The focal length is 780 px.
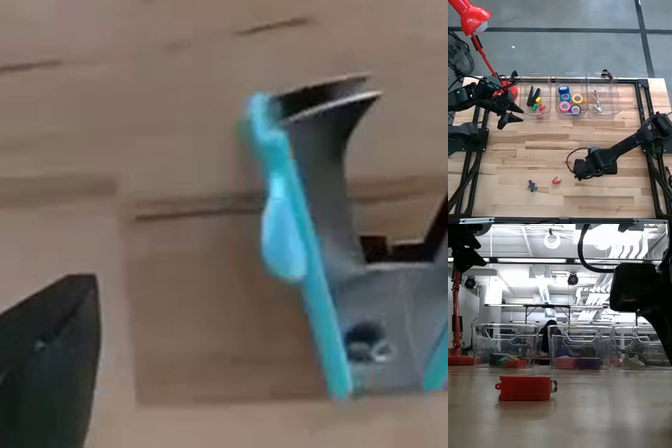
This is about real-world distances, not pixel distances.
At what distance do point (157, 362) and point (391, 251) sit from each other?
4.6cm

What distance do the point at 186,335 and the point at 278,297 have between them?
1.8cm

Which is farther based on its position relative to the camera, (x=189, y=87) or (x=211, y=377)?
(x=211, y=377)

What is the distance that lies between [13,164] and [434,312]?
7.5 cm

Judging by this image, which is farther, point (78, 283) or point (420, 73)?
point (420, 73)

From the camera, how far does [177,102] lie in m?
0.126

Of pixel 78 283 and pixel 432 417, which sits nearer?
pixel 78 283

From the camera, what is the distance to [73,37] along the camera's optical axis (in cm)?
12.1

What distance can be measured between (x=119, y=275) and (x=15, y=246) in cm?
1.8

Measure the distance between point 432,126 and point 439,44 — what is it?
0.014 m

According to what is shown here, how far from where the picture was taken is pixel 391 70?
0.125 meters

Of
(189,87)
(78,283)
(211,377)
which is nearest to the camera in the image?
(78,283)

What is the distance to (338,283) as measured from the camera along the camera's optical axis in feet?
0.427

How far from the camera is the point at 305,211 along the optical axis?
0.410 feet

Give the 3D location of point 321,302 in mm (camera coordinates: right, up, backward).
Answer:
(16, -13, -130)

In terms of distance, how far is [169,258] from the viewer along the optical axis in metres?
0.136

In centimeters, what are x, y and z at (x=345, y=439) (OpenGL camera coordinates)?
(2.3, -4.1, -15.2)

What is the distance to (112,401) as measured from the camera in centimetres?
14.6

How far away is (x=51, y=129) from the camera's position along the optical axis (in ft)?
0.415

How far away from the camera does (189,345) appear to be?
142mm

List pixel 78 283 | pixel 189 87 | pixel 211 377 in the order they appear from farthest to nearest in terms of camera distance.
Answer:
pixel 211 377
pixel 189 87
pixel 78 283

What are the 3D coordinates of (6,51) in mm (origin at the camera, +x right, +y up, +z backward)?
(-34, 27, -122)
